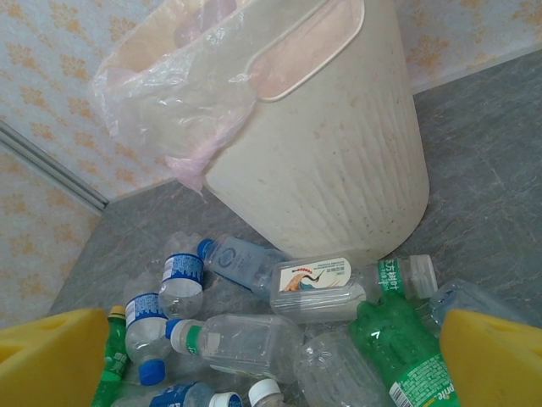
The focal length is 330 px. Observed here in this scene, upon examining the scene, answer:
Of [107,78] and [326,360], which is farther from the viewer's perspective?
[326,360]

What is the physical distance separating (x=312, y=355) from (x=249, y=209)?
0.143 metres

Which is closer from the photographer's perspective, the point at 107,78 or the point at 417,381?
the point at 107,78

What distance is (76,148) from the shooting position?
781 mm

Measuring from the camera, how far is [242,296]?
448 millimetres

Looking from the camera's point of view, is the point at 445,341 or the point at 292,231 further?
the point at 292,231

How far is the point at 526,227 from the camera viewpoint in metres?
0.319

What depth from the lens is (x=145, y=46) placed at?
14.07 inches

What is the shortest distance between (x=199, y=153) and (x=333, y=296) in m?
0.185

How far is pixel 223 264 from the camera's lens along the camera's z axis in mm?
421

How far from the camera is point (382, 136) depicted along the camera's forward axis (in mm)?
273

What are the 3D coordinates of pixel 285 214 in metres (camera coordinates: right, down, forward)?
(0.010, 0.013, 0.304)

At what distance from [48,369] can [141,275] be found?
462 mm

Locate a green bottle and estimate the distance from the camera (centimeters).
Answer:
[401,348], 26.0 centimeters

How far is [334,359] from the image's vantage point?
0.932ft

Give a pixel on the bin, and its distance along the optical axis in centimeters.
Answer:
(339, 169), 26.8 centimeters

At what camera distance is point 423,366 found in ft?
0.789

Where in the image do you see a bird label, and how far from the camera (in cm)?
(326, 284), 32.5 cm

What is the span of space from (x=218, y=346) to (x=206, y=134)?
23.5cm

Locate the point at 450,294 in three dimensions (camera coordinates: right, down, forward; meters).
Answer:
(0.145, 0.078, 0.272)
